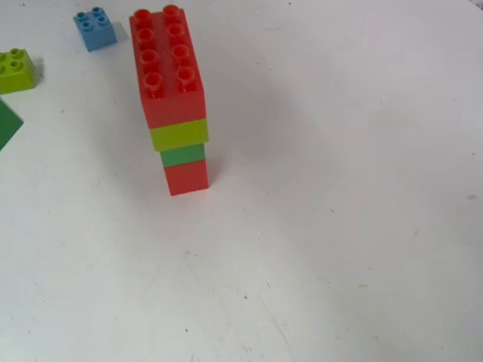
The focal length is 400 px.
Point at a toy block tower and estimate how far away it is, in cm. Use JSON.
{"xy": [175, 103], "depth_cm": 21.1}
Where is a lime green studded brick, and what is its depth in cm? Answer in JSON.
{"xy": [10, 70], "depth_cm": 36.7}
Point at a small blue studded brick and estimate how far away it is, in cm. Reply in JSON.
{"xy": [96, 29], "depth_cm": 40.0}
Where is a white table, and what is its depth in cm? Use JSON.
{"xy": [343, 244], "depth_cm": 30.9}
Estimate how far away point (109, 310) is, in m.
0.280
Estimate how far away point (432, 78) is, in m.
0.403
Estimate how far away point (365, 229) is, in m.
0.316
